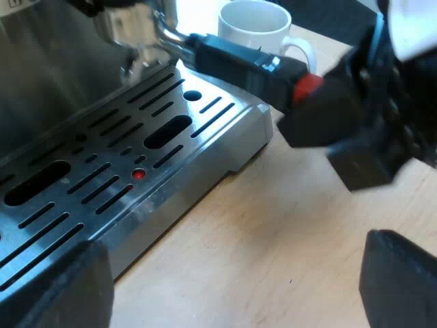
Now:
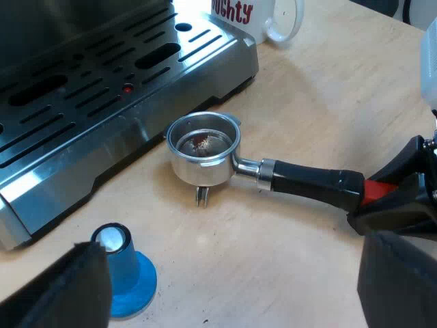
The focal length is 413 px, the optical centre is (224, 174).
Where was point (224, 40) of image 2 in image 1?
[237, 109]
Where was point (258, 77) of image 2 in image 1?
[272, 141]
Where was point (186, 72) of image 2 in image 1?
[201, 150]
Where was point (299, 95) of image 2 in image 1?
[317, 159]
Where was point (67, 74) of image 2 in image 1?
[69, 161]
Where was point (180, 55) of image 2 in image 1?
[192, 130]
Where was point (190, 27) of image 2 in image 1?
[199, 95]
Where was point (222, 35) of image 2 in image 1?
[234, 102]
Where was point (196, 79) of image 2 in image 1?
[212, 156]
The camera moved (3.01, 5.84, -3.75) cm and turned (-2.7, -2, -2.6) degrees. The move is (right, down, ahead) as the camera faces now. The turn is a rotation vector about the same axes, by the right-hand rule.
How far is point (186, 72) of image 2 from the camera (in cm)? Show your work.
Same point in image 1: (201, 150)
Lens distortion: small
Corrected for the turn = (201, 150) rotated by (2.7, 2, 2.6) degrees = (217, 130)
Shift in y = 130 − 72 = 58 px
Pixels from centre = 130 − 174 = -44 px
Depth = (focal length × move down − pixels from centre × move ahead) ÷ shift = (413 × 5.84 − (-44) × (-3.75)) ÷ 58 = (2411.92 − 165) ÷ 58 = 2246.92 ÷ 58 = 38.7 cm
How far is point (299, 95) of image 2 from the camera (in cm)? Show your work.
Same point in image 1: (317, 159)
Lens distortion: small
Corrected for the turn = (317, 159) rotated by (2.7, 2, 2.6) degrees = (334, 144)
Shift in y = 144 − 95 = 49 px
Pixels from centre = 144 − 174 = -30 px
Depth = (focal length × move down − pixels from centre × move ahead) ÷ shift = (413 × 5.84 − (-30) × (-3.75)) ÷ 49 = (2411.92 − 112.5) ÷ 49 = 2299.42 ÷ 49 = 46.9 cm
